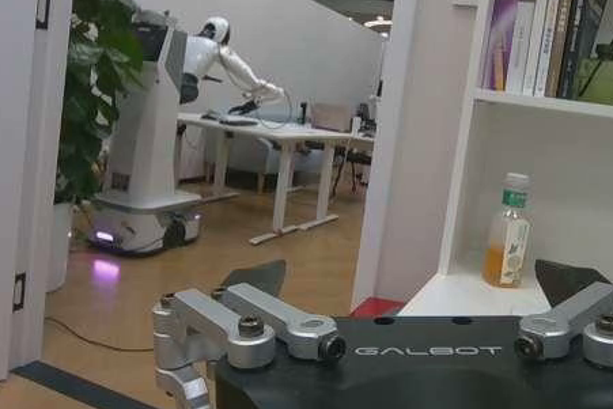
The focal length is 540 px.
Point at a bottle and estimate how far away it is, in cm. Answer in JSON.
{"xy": [510, 227], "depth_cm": 93.0}
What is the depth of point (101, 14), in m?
2.14
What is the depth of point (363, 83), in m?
6.50
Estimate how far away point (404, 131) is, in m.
1.24
